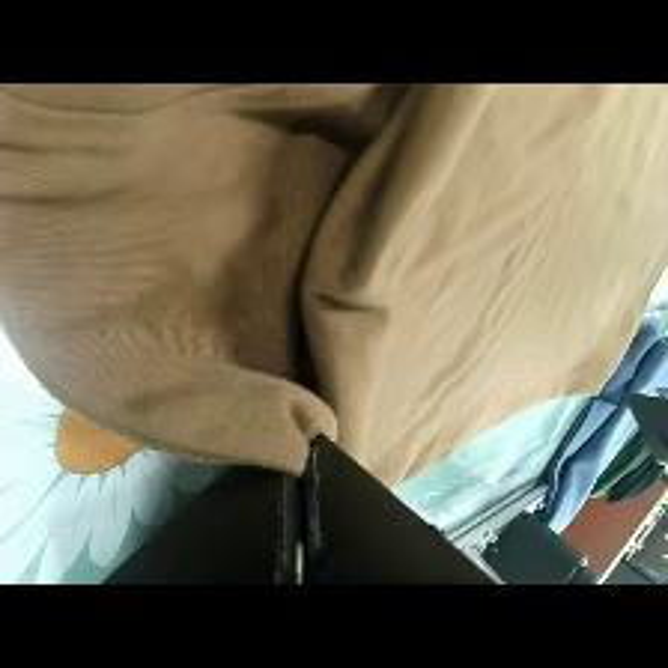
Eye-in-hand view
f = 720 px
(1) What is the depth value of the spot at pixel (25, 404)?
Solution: 0.168 meters
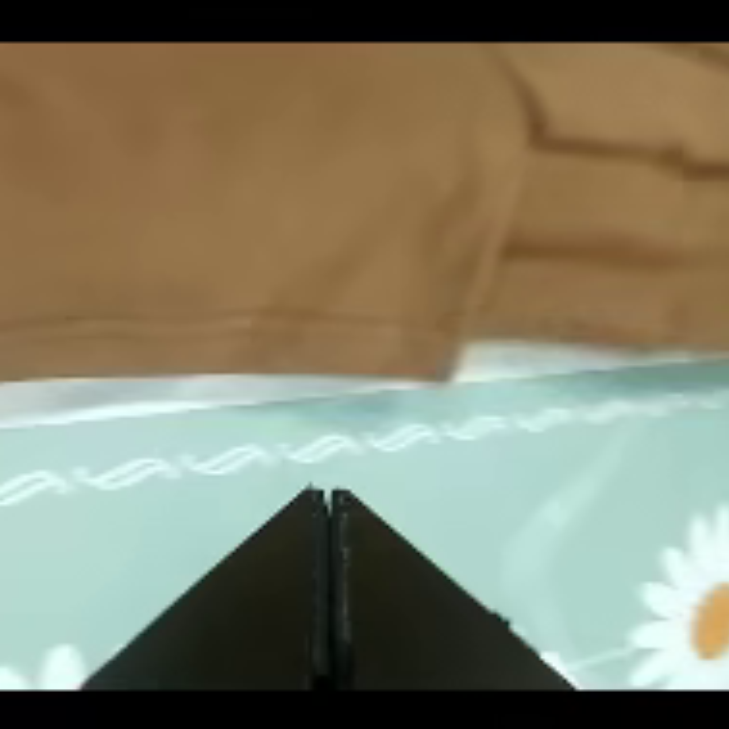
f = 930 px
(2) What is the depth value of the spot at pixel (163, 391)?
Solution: 0.297 meters
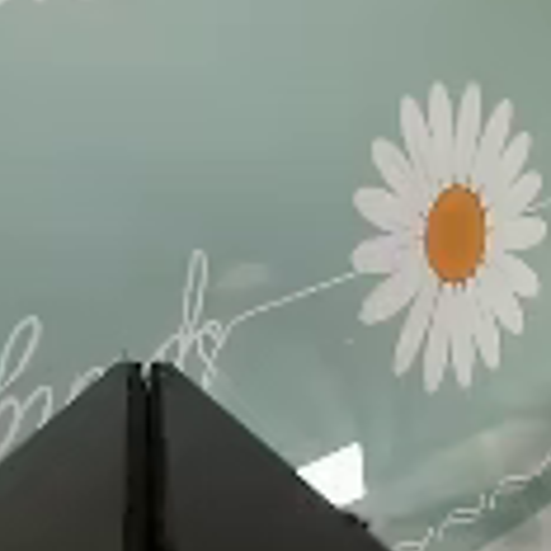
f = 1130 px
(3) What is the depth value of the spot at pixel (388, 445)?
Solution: 0.431 meters
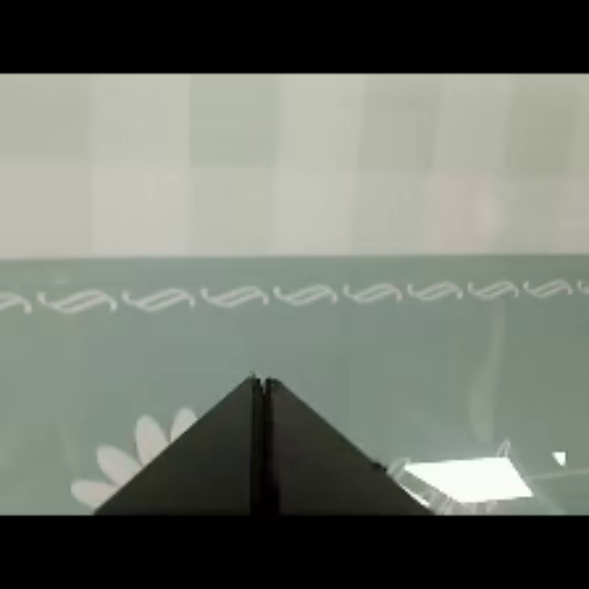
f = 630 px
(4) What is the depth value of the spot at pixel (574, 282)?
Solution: 0.346 meters
